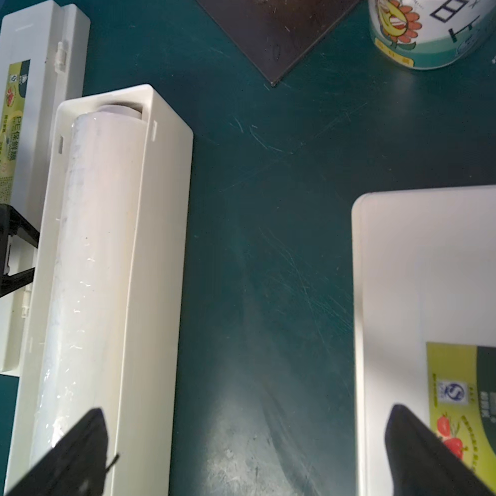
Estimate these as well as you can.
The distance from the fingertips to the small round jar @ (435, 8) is 222 millimetres.
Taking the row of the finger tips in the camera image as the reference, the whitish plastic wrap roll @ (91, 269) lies above it.
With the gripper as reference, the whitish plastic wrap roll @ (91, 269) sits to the left.
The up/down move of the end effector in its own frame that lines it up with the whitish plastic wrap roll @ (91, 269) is 24 millimetres down.
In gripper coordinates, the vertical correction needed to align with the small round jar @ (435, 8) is 112 millimetres up.
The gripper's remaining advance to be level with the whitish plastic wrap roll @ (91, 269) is 125 millimetres.
